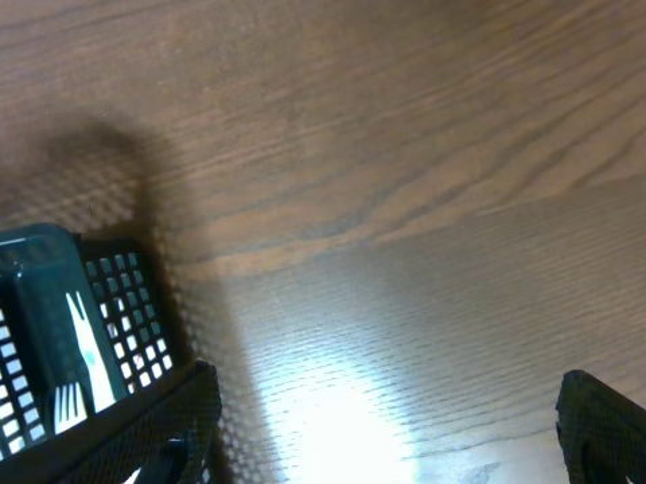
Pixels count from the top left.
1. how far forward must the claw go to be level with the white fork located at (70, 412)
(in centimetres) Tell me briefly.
16.0 cm from the fingertips.
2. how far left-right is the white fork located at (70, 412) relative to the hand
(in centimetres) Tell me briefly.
22.9 cm left to line up with the white fork located at (70, 412).
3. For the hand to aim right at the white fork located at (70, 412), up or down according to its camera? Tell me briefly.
Go down to aim at the white fork located at (70, 412).
